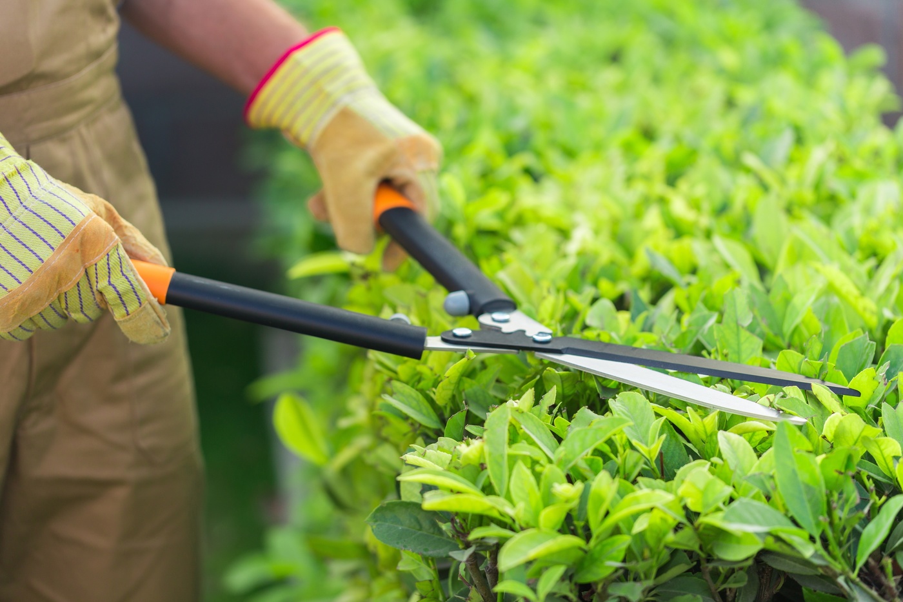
i wonder if the black plastic handle shaft located at [296, 315] is wider than 0.91 cm Answer: yes
How far does the camera sit from the gardening glove located at [346, 135] (cm)? Answer: 112
